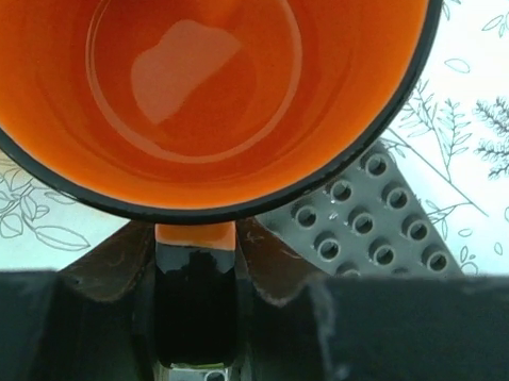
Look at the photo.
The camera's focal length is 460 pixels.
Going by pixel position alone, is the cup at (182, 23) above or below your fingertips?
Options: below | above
above
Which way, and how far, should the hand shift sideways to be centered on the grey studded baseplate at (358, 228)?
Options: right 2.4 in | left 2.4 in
right 2.4 in
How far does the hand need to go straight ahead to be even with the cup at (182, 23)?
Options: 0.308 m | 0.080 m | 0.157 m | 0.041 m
0.041 m
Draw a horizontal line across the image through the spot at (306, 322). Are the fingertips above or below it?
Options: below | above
above
